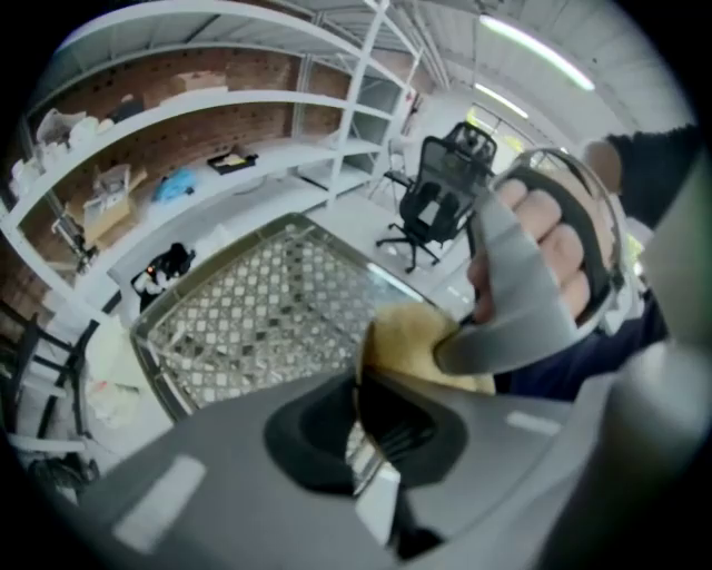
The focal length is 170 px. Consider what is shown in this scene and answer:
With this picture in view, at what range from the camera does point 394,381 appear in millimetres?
77

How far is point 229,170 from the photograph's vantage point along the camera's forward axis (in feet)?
2.056

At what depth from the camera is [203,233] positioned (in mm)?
837

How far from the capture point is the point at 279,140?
102.1cm

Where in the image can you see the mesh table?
(257, 313)

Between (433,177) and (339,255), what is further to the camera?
(433,177)

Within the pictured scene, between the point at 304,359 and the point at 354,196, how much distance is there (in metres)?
1.851

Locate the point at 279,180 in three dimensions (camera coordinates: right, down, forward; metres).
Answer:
(-0.692, -0.970, 1.313)

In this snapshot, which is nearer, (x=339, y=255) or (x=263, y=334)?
(x=263, y=334)

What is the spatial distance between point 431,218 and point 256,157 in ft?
3.734

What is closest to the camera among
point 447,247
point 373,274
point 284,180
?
point 373,274

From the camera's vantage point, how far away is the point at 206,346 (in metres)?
0.271

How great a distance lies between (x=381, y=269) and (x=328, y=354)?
282mm

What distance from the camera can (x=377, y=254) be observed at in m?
1.353

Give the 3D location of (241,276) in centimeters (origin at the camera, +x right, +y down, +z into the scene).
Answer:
(-28.2, -2.4, 37.1)

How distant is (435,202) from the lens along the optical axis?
3.142ft

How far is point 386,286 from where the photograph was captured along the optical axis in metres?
0.475

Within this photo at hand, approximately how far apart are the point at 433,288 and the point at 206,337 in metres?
1.374
